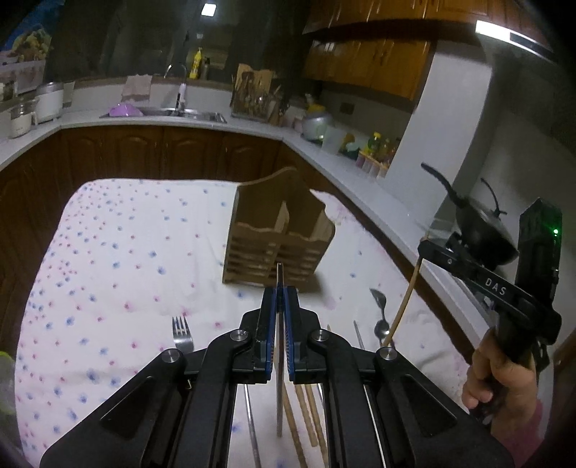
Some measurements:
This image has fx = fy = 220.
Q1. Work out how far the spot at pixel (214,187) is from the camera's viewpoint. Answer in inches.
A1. That's 22.4 in.

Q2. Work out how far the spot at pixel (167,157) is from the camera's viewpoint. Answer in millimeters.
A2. 1124 mm from the camera.

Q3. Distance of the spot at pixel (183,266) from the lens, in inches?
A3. The depth is 13.6 in.

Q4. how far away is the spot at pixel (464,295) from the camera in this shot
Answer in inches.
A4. The camera is 17.0 in from the spot at pixel (464,295).

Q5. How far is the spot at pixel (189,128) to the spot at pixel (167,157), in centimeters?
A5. 21.6 cm or so.

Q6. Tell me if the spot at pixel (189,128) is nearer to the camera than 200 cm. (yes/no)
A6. Yes

